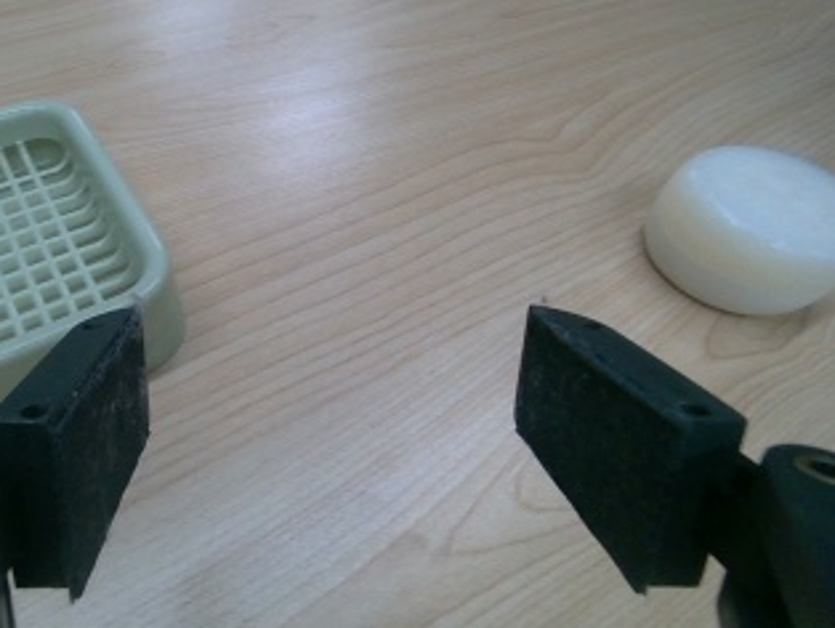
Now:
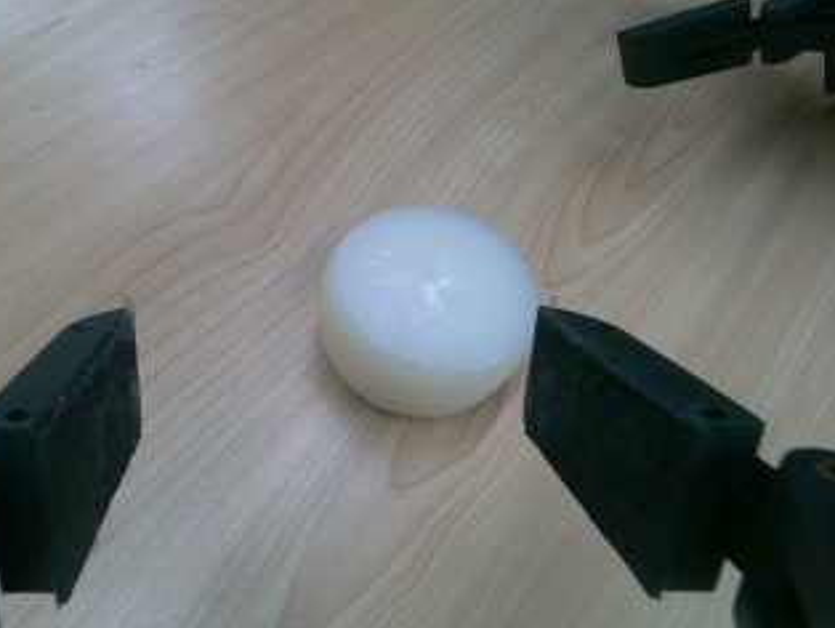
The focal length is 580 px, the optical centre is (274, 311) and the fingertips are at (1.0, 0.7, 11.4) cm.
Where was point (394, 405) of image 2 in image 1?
[713, 298]
